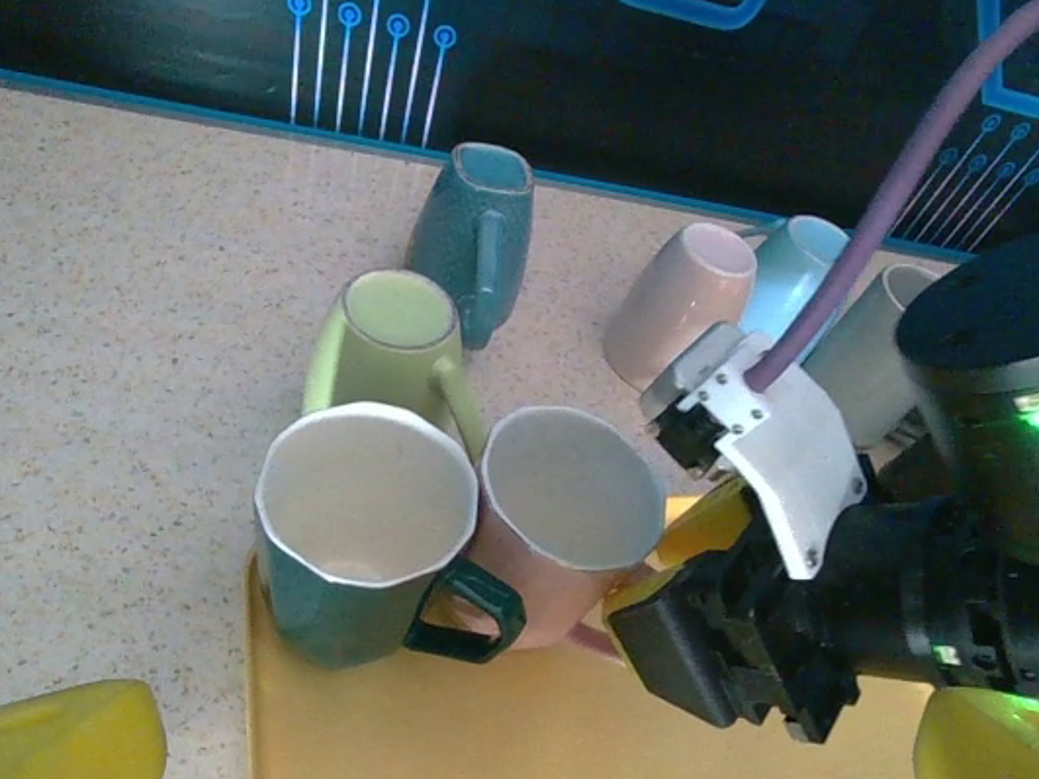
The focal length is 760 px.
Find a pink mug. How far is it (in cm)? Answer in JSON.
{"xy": [566, 498], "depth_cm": 33.0}
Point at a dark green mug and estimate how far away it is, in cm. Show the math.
Position in the image: (362, 517)
Endpoints: (383, 404), (393, 651)
Size in the image = √((393 − 383)² + (651 − 404)²) = 247 px
Actual size ≈ 10.5 cm
Distance = focal length × actual size / size in the image = 760 × 10.5 / 247 = 32.3 cm
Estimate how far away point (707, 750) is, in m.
0.385
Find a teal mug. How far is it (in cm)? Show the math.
Position in the image: (478, 224)
Endpoints: (415, 227), (525, 261)
Size in the image = √((525 − 415)² + (261 − 227)²) = 115 px
Actual size ≈ 7.4 cm
Distance = focal length × actual size / size in the image = 760 × 7.4 / 115 = 48.9 cm
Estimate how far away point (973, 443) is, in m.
0.172
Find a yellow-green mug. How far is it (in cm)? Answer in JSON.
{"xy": [390, 331], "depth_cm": 36.0}
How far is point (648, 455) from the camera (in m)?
0.504
